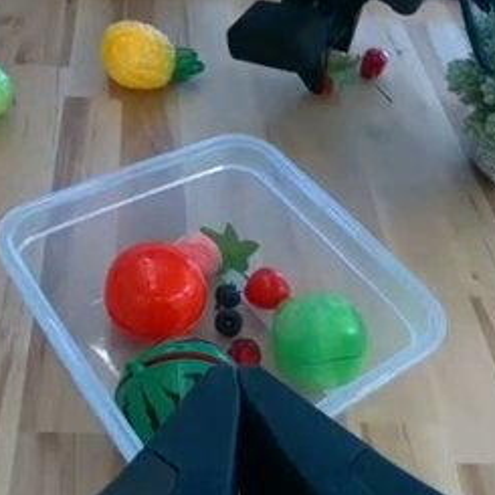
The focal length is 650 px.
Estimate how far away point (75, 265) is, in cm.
39.5
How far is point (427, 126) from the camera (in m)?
0.537
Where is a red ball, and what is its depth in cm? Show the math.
Pixel: (156, 291)
Edge pixels: (104, 292), (207, 292)
Size in the image = 207 - 104 = 103 px
Actual size ~ 5.3 cm
Depth = focal length * actual size / size in the image = 650 * 5.3 / 103 = 33.4 cm
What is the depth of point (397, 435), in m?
0.348
